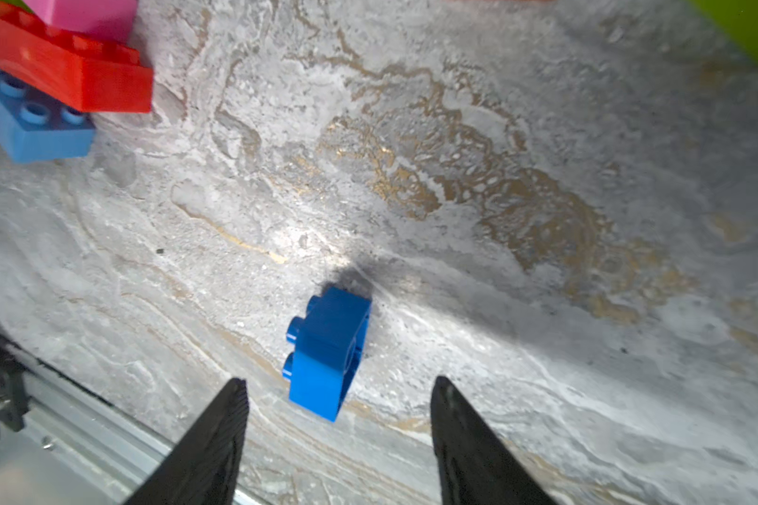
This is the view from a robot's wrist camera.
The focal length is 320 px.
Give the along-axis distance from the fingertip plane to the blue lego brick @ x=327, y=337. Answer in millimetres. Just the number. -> 18
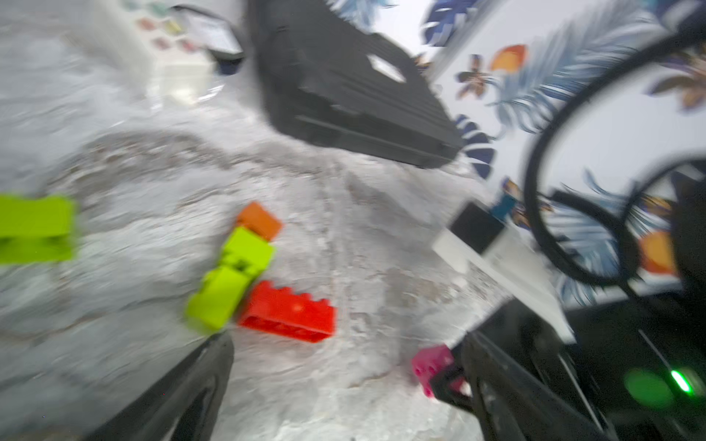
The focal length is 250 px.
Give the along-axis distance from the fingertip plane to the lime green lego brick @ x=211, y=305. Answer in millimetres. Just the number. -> 43
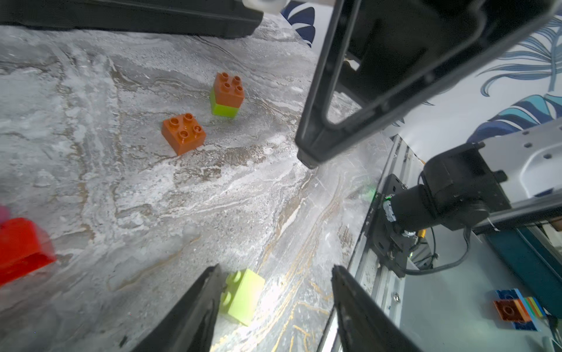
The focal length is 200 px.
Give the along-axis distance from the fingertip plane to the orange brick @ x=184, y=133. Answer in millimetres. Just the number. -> 130
